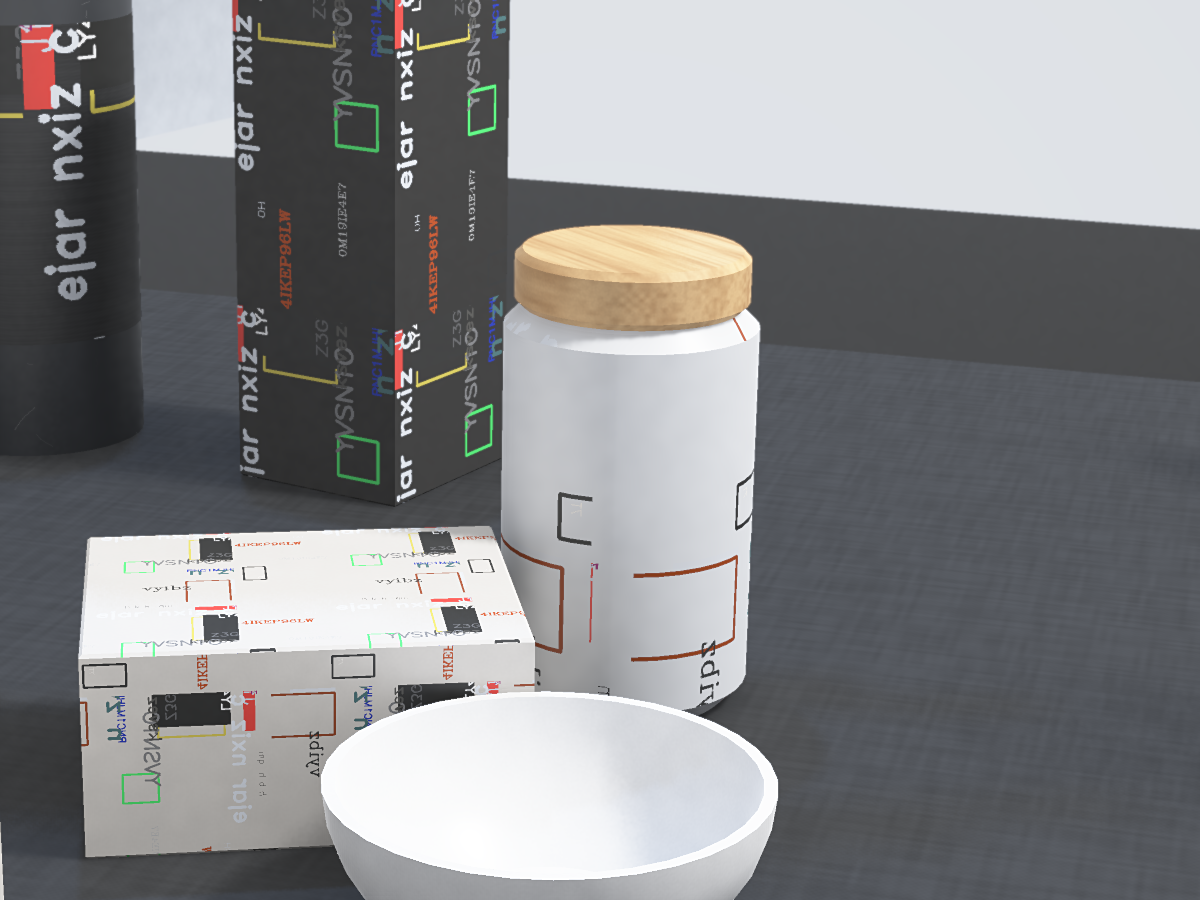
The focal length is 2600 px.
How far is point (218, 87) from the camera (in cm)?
590.2
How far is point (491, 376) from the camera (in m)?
0.90
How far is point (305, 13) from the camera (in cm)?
83.5
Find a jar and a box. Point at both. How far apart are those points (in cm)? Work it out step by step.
Jar: at (631, 460), depth ≈ 66.4 cm
Box: at (271, 671), depth ≈ 60.1 cm
Gap in the image plane ≈ 9.7 cm
Depth gap = 66.4 − 60.1 = 6.3 cm
Distance = √(gap in the image plane² + depth gap²) = √(9.7² + 6.3²) = 11.6 cm
